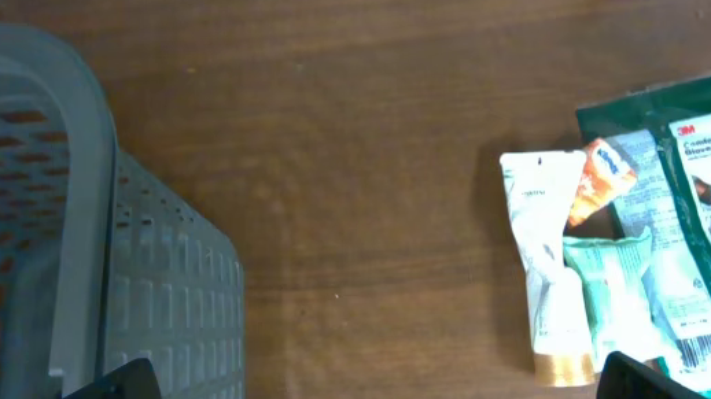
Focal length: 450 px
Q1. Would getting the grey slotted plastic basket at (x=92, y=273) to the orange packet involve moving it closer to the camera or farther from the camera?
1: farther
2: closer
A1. 1

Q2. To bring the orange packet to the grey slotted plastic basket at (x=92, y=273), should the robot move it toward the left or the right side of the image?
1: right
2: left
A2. 2

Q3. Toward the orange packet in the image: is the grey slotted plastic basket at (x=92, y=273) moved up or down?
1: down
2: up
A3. 2

